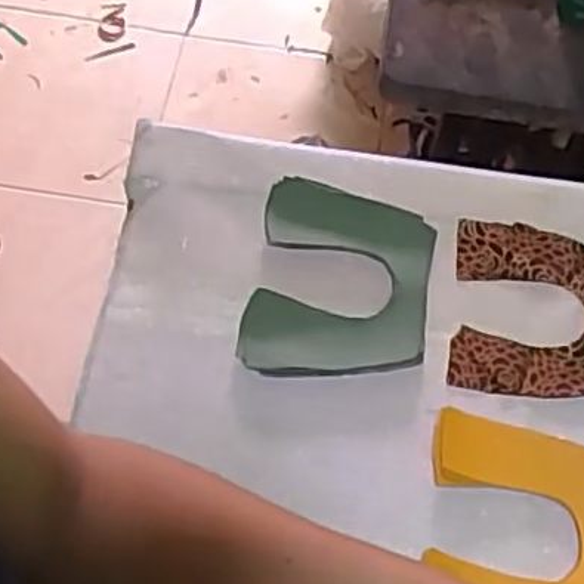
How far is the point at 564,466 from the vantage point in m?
0.63

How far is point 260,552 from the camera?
39.3cm

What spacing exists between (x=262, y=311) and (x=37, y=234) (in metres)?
1.01

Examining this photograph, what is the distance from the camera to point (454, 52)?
831 mm

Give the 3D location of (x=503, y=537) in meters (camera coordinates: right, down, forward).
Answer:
(0.142, 0.165, 0.614)

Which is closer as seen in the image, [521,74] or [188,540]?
[188,540]

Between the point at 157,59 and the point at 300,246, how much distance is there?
1.24 meters

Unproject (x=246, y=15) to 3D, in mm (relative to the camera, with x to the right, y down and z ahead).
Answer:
(-94, -569, 1902)

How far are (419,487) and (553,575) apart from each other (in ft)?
0.34

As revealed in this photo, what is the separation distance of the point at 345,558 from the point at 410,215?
1.231ft

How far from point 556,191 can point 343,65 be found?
1.11 m

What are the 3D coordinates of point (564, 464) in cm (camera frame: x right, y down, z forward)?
(18.8, 11.9, 62.9)

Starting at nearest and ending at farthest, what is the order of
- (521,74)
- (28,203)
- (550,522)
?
1. (550,522)
2. (521,74)
3. (28,203)

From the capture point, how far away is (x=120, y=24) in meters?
1.88

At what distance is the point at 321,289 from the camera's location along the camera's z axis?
691 millimetres

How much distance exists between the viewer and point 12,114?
1.73 meters

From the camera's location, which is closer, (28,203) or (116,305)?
(116,305)

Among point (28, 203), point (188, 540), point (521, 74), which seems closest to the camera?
point (188, 540)

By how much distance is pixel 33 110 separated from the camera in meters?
1.75

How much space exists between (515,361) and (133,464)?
14.05 inches

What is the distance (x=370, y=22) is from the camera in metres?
1.71

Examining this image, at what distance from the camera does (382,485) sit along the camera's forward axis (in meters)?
0.64
